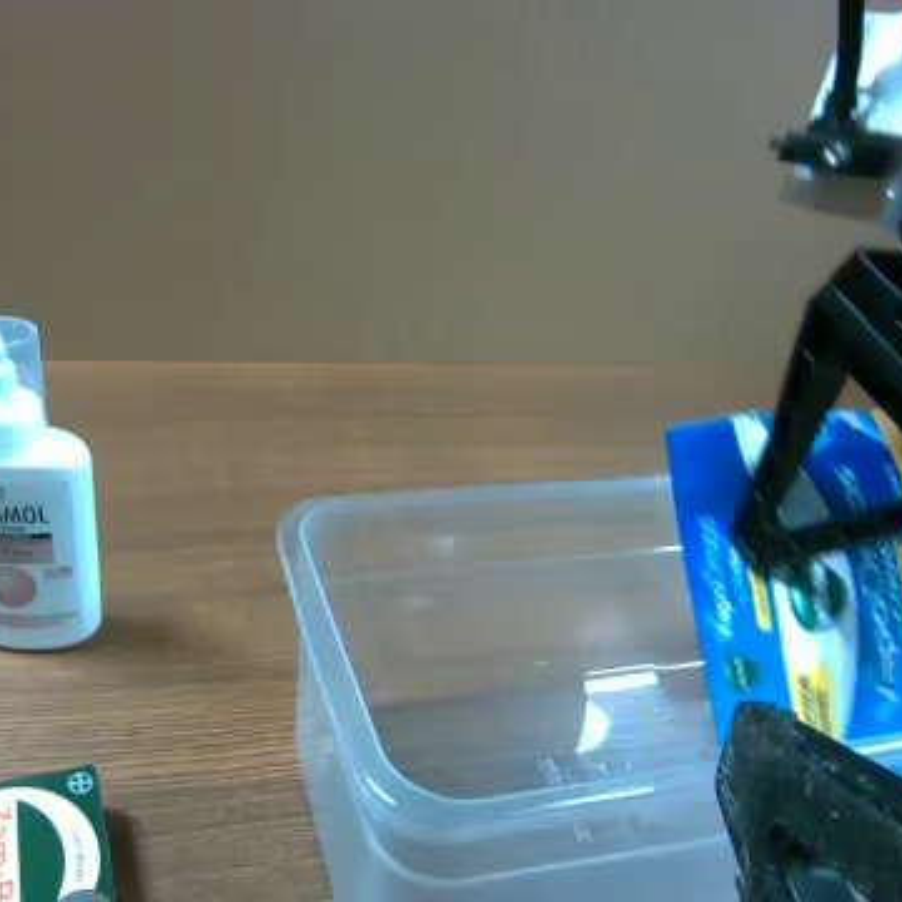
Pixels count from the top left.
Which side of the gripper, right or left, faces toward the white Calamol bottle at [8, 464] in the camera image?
Left

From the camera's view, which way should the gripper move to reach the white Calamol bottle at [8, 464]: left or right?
Left

